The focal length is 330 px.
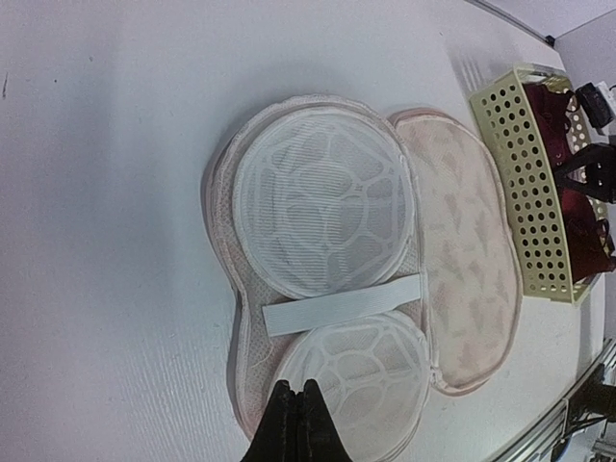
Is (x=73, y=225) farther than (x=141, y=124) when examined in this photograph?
No

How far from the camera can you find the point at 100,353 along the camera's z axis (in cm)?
19.5

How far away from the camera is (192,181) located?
0.762ft

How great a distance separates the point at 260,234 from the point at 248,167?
4.8 centimetres

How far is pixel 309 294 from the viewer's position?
0.24 meters

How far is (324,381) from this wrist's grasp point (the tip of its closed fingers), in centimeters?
17.7

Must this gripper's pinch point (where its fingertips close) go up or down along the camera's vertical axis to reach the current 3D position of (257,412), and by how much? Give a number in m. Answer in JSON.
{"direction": "down", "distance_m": 0.092}

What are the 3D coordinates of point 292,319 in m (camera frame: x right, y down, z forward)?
(-0.006, 0.067, 0.231)

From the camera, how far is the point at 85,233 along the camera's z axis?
0.20 meters

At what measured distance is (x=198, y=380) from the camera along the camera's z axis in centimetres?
21.9

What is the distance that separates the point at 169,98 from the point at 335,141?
13.6cm

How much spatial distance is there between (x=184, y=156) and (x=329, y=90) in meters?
0.14

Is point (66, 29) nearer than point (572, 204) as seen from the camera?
Yes

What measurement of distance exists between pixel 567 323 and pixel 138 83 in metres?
0.68

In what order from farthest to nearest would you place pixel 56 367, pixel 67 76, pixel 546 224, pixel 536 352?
pixel 536 352 → pixel 546 224 → pixel 67 76 → pixel 56 367

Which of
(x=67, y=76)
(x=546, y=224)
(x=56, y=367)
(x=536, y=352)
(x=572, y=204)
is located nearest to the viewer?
(x=56, y=367)

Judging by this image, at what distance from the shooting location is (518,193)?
0.33 meters

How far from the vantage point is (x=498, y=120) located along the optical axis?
0.32m

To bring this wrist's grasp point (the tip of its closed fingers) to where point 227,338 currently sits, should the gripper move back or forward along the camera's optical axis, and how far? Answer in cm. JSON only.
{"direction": "forward", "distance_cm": 13.7}

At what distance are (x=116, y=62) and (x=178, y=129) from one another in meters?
0.08

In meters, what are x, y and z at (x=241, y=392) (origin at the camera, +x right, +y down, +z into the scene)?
(-0.044, 0.125, 0.225)

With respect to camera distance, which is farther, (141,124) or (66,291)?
(141,124)

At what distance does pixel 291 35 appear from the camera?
0.902 feet

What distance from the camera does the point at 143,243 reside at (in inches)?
8.51

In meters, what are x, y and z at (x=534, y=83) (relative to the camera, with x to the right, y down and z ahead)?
(0.332, -0.202, 0.353)

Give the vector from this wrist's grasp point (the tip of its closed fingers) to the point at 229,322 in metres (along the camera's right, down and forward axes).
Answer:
(-0.051, 0.019, 0.139)

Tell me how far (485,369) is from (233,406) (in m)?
0.29
